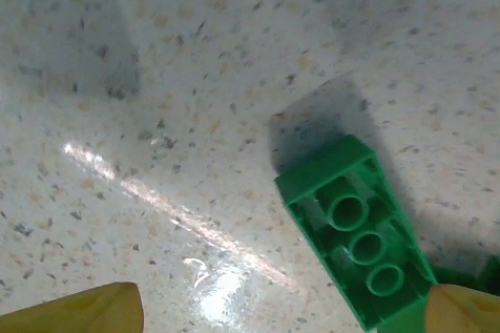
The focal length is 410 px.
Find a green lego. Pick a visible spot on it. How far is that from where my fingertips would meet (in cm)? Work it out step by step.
Where the fingertips would meet: pixel (281, 306), depth ≈ 9.3 cm
Green lego: pixel (337, 198), depth ≈ 12.7 cm
Ahead = object depth - fingertip depth = 12.7 - 9.3 = 3.4 cm
Right of the fingertips ≈ 1.8 cm
Down from the fingertips ≈ -2.1 cm
Distance = √(ahead² + right² + down²) = √(3.4² + 1.8² + (-2.1)²) = 4.4 cm
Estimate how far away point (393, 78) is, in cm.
14.0
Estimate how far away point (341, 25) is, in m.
0.131
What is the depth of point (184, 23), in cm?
12.2
